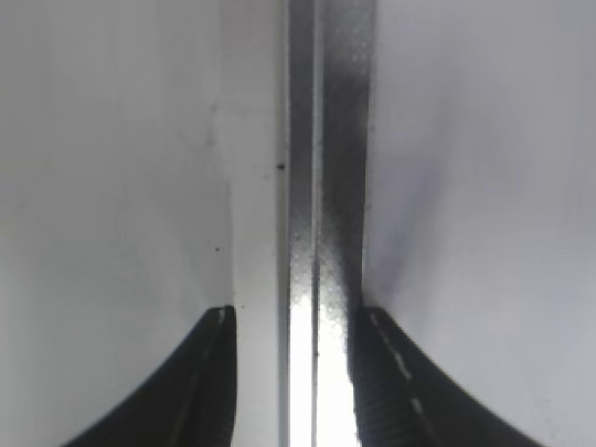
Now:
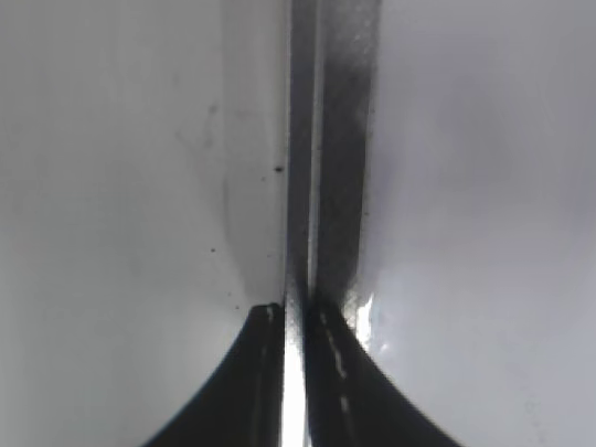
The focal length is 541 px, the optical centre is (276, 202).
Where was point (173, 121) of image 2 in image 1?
[170, 117]
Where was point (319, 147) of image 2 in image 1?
[317, 140]
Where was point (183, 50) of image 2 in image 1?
[178, 45]
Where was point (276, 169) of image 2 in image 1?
[278, 166]
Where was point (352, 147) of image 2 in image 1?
[350, 139]
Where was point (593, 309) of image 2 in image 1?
out of view
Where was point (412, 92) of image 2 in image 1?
[409, 82]
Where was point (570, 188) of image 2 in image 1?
[573, 177]
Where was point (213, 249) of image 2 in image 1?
[213, 246]
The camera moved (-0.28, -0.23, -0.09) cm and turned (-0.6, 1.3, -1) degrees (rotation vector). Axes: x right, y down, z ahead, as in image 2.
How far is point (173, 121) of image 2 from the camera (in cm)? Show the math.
Same point in image 1: (170, 117)
Lens distortion: small
Corrected for the turn = (170, 117) rotated by (0.6, -1.3, 1) degrees = (159, 109)
Parallax in x = 159 - 173 = -14 px
Pixels from centre = 159 - 276 = -117 px
Depth = (focal length * move right - pixels from centre * move ahead) / parallax = (541 * (-0.28) - (-117) * (-0.09)) / (-14) = (-151.48 - 10.53) / (-14) = -162.01 / (-14) = 11.6 cm
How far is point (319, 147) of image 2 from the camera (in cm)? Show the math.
Same point in image 1: (317, 140)
Lens distortion: small
Corrected for the turn = (317, 140) rotated by (0.6, -1.3, 1) degrees = (306, 135)
Parallax in x = 306 - 319 = -13 px
Pixels from centre = 306 - 276 = 30 px
Depth = (focal length * move right - pixels from centre * move ahead) / parallax = (541 * (-0.28) - 30 * (-0.09)) / (-13) = (-151.48 - (-2.7)) / (-13) = -148.78 / (-13) = 11.4 cm
